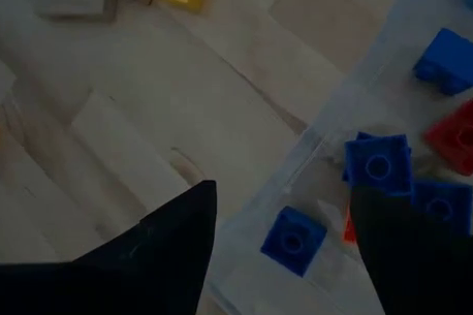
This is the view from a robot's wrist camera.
Question: What is the distance between the camera and the small blue block @ (295, 238)? Round it.
Answer: 22cm.

Question: gripper aperture needed for the small blue block @ (295, 238)? Round it.
Answer: 3cm.

